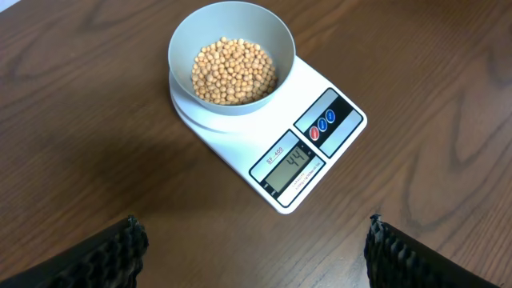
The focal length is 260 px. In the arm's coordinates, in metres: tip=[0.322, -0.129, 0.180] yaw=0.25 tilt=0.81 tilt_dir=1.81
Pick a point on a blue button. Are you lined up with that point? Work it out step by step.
Blue button: at (330, 113)
Spot straight below the gripper: (253, 239)
Gap right in the picture ≈ 0.085 m
Gap up in the picture ≈ 0.138 m
Picture right, in the arm's axes = (cos(yaw), sin(yaw)) = (cos(0.25), sin(0.25)) = (0.969, 0.247)
Picture up, in the arm's axes = (-sin(yaw), cos(yaw)) = (-0.247, 0.969)
Move = gap right · picture right + gap up · picture up = 0.085 · (0.969, 0.247) + 0.138 · (-0.247, 0.969) = (0.048, 0.155) m
New position = tip + move = (0.322, -0.129) + (0.048, 0.155) = (0.370, 0.026) m
Distance to move = √(0.048² + 0.155²) = 0.162 m
Lined up (within 0.02 m)? 0.162 ≥ 0.02, so no
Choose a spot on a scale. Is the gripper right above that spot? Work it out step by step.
Scale: at (282, 143)
Spot straight below the gripper: (253, 239)
Gap right in the picture ≈ 0.029 m
Gap up in the picture ≈ 0.099 m
Picture right, in the arm's axes = (cos(yaw), sin(yaw)) = (cos(0.25), sin(0.25)) = (0.969, 0.247)
Picture up, in the arm's axes = (-sin(yaw), cos(yaw)) = (-0.247, 0.969)
Move = gap right · picture right + gap up · picture up = 0.029 · (0.969, 0.247) + 0.099 · (-0.247, 0.969) = (0.004, 0.103) m
New position = tip + move = (0.322, -0.129) + (0.004, 0.103) = (0.326, -0.026) m
Distance to move = √(0.004² + 0.103²) = 0.103 m
Lined up (within 0.02 m)? 0.103 ≥ 0.02, so no
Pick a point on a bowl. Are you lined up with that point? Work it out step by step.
Bowl: at (234, 19)
Spot straight below the gripper: (253, 239)
Gap right in the picture ≈ -0.026 m
Gap up in the picture ≈ 0.221 m
Picture right, in the arm's axes = (cos(yaw), sin(yaw)) = (cos(0.25), sin(0.25)) = (0.969, 0.247)
Picture up, in the arm's axes = (-sin(yaw), cos(yaw)) = (-0.247, 0.969)
Move = gap right · picture right + gap up · picture up = -0.026 · (0.969, 0.247) + 0.221 · (-0.247, 0.969) = (-0.080, 0.208) m
New position = tip + move = (0.322, -0.129) + (-0.080, 0.208) = (0.242, 0.079) m
Distance to move = √((-0.080)² + 0.208²) = 0.223 m
Lined up (within 0.02 m)? 0.223 ≥ 0.02, so no
